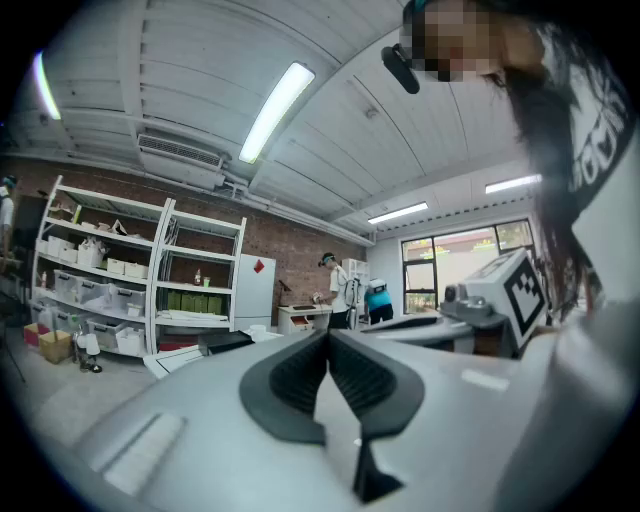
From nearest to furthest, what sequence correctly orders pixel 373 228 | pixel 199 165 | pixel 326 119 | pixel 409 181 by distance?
pixel 326 119 < pixel 199 165 < pixel 409 181 < pixel 373 228

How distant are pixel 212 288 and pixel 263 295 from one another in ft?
2.327

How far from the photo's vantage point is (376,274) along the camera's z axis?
4737 mm

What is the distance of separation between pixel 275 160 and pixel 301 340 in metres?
2.567

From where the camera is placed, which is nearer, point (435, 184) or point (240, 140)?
point (240, 140)

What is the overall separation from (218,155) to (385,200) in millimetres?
2740

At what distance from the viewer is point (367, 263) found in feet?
14.891

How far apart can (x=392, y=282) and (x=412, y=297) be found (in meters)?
0.750

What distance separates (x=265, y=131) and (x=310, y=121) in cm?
59.3

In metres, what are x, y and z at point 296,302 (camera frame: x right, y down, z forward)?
(-0.580, 0.996, 3.107)

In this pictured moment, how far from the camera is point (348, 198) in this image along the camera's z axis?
3021 mm

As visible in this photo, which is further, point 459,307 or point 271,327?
point 271,327

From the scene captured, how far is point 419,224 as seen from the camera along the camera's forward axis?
12.563 ft

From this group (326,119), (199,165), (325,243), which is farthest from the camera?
(325,243)

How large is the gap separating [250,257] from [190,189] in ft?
5.361

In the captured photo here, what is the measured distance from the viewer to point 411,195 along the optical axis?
8.842 ft

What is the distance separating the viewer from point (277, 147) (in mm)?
1593

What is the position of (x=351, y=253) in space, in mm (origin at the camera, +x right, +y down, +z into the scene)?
(846, -76, 4522)

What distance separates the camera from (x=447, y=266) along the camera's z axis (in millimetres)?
3420

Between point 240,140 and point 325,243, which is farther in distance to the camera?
point 325,243

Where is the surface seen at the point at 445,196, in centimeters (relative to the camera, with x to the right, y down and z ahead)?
(253.0, -124.0, 250.9)

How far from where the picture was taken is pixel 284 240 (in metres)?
3.116

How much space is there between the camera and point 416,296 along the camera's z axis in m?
3.926
